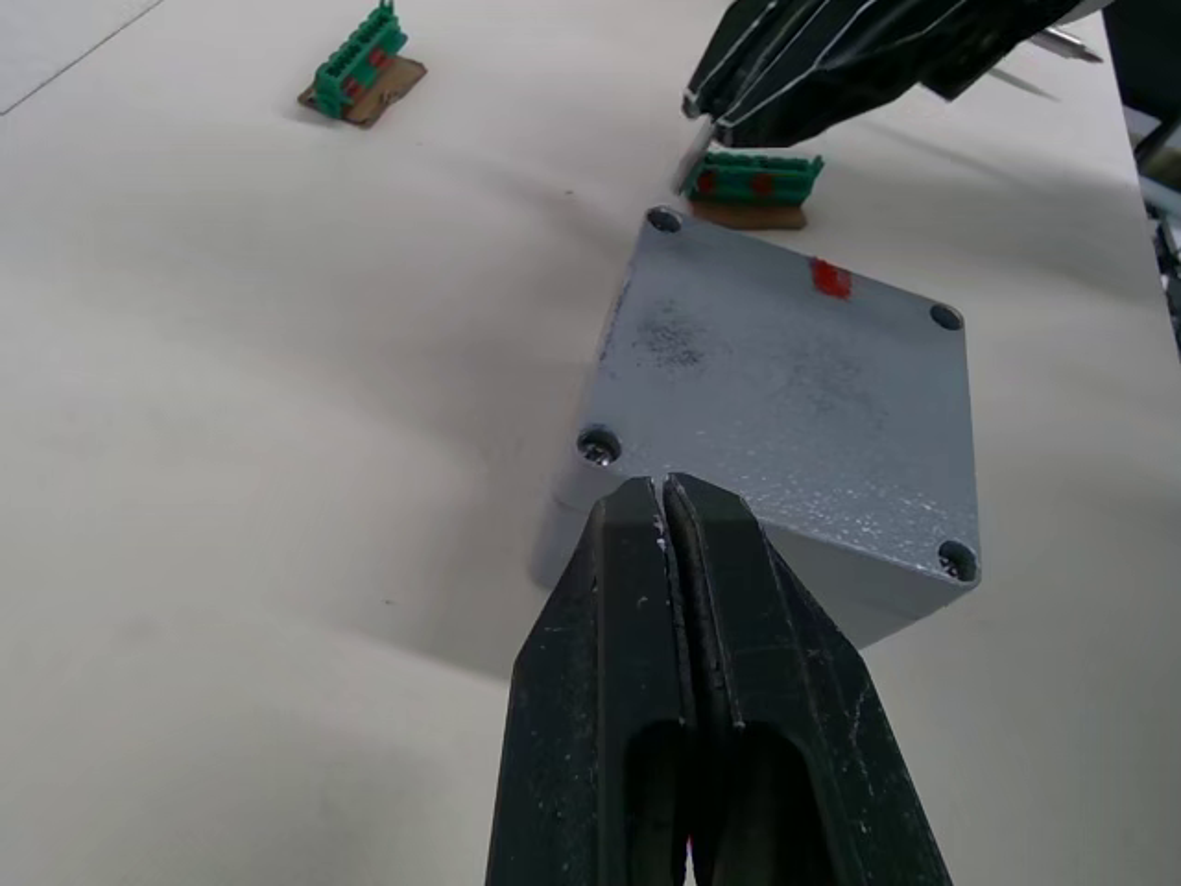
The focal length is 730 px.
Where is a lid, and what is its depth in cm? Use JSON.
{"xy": [796, 397], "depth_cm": 14.1}
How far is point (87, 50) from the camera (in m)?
0.232
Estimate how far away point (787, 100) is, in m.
0.141
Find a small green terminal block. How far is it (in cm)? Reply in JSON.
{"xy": [751, 179], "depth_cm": 23.9}
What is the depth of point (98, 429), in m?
0.163
